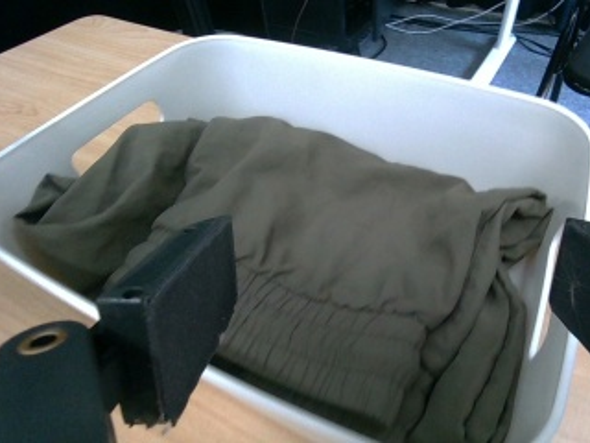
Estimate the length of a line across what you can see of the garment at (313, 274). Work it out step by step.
Physical span ~ 25.5 cm
Edge pixels: (41, 200), (524, 332)
Apparent span = sqrt((524 - 41)**2 + (332 - 200)**2) = 501 px
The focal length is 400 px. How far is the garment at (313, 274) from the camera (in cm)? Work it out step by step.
Distance = focal length * physical span / apparent span = 400 * 25.5 / 501 = 20.4 cm
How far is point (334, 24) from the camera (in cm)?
150.1
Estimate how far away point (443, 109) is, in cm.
24.8
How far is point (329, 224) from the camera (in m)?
0.256
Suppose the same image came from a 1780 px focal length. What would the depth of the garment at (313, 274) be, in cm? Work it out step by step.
Distance = focal length * physical span / apparent span = 1780 * 25.5 / 501 = 90.6 cm
